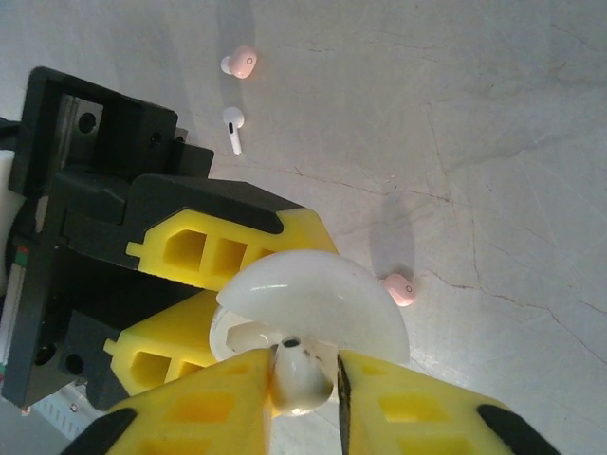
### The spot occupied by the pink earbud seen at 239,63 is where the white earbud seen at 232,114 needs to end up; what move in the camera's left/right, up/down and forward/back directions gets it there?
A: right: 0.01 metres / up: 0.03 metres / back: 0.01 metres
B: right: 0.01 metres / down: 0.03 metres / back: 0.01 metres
A

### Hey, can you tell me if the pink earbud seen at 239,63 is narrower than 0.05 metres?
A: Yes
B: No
A

